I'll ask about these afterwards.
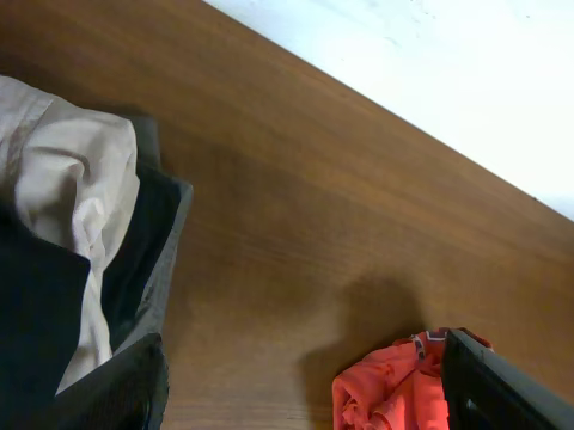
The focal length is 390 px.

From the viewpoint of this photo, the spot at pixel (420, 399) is 37.0 cm away.
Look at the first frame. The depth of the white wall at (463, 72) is 43.0 cm.
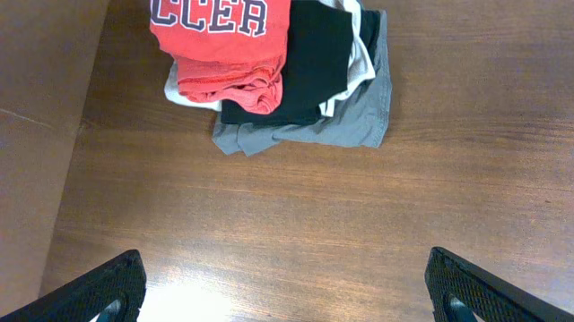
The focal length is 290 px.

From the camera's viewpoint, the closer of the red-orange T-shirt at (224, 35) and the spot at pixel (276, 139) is the red-orange T-shirt at (224, 35).
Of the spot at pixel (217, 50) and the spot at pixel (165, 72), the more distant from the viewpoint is the spot at pixel (165, 72).
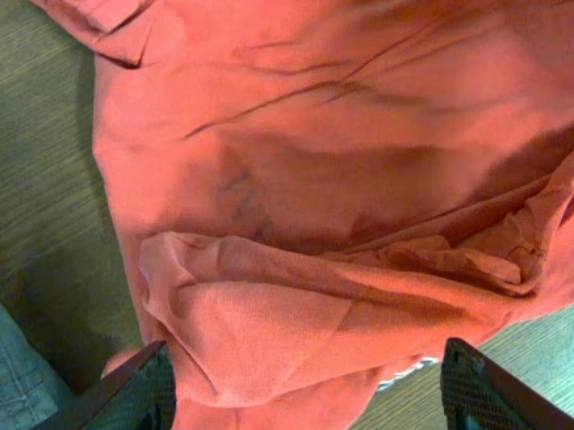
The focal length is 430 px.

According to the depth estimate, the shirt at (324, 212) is 24.8 cm from the camera.
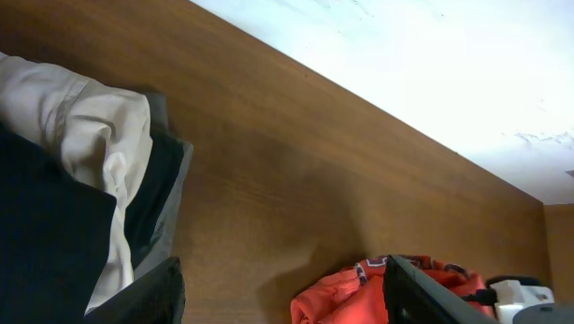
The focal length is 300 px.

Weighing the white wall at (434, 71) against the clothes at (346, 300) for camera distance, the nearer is the clothes.
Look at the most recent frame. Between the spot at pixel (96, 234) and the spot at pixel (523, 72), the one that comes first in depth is the spot at pixel (96, 234).
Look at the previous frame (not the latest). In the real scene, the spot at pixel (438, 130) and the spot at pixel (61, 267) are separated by 23.9 cm, point to point.
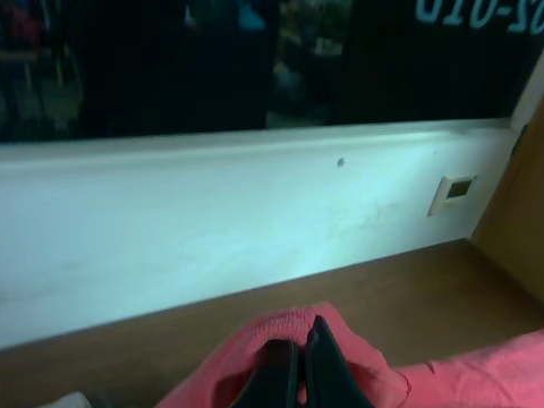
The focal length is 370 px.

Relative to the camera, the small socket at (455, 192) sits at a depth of 97.5 cm.
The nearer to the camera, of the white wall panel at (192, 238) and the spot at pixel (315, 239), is the white wall panel at (192, 238).
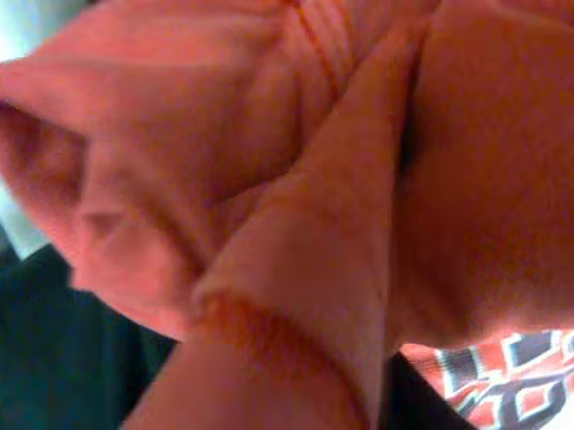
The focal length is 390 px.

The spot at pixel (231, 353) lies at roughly 5.1 cm from the camera.
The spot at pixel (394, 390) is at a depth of 6.6 cm.
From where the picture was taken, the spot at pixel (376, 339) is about 6.0 cm away.
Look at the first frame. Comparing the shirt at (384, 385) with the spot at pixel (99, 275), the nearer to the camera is the spot at pixel (99, 275).
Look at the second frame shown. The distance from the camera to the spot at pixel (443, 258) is 8.6 cm.
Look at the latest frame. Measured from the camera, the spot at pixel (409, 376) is 6.8 cm away.
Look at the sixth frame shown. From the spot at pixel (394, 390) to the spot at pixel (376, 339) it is 1.4 cm.
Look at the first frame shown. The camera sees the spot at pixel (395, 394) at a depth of 37.9 cm.
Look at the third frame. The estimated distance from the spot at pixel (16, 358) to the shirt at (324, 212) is 17.8 cm.
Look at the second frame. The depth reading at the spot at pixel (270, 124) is 44.0 cm.
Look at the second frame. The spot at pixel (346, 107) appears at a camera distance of 43.4 cm.
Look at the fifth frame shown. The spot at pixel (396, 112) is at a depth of 81.0 cm.
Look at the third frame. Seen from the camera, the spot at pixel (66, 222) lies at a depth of 26.0 cm.
